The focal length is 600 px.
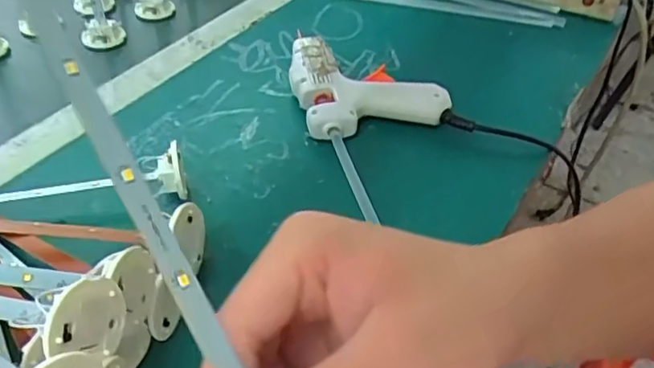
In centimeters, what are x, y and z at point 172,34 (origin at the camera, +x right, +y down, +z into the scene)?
(-16.2, -15.6, 62.8)

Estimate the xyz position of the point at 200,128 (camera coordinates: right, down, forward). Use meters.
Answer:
(-0.096, -0.042, 0.454)

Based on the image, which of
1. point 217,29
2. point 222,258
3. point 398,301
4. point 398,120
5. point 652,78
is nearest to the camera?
point 398,301

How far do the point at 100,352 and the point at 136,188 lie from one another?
0.339ft

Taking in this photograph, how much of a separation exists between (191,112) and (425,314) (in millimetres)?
339

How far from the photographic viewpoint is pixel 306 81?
462 mm

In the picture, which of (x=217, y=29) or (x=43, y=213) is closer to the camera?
(x=43, y=213)

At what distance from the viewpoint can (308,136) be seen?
0.446 m

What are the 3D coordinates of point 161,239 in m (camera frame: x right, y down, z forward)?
(-0.046, 0.016, 0.169)

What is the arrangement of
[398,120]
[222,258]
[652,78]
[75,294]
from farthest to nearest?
[652,78]
[398,120]
[222,258]
[75,294]

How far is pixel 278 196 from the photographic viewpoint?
1.335ft

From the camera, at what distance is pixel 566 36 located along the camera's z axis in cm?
58.7

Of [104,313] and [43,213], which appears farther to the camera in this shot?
[43,213]

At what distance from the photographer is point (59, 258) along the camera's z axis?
32.9 cm

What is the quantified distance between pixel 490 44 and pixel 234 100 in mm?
252

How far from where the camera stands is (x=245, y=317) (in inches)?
7.00

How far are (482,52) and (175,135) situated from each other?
0.969ft

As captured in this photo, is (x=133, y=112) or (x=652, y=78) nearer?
(x=133, y=112)

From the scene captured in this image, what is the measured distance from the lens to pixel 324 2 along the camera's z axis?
61.2 centimetres

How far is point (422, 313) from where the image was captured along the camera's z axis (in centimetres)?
17.6

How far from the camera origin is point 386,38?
1.850 ft

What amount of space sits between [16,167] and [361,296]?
0.343m
